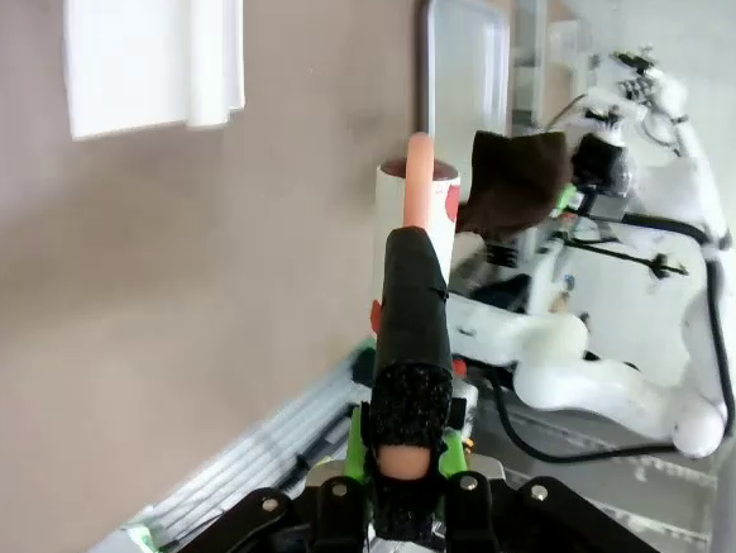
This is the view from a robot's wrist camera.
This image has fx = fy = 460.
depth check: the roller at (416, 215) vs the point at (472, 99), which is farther The point at (472, 99).
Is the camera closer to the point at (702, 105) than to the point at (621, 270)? Yes.
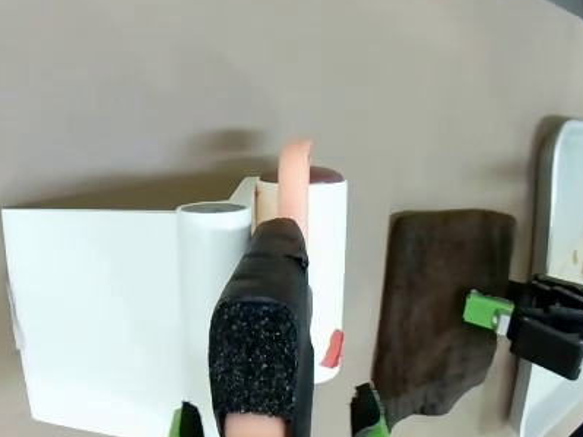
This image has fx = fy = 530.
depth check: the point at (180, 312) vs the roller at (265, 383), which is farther The point at (180, 312).
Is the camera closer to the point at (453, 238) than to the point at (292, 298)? No.
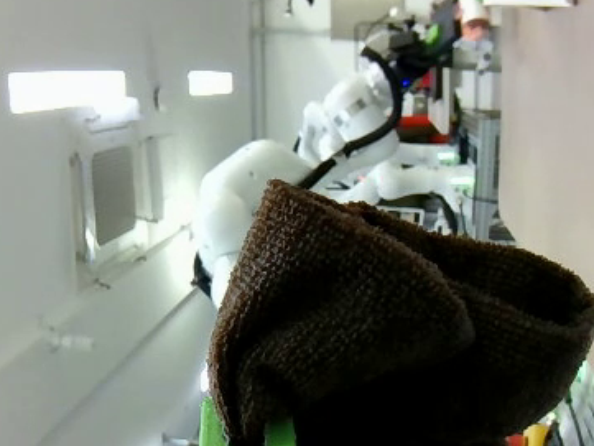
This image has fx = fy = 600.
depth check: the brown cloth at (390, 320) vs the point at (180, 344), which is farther The point at (180, 344).
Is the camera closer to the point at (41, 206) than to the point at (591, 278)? No.
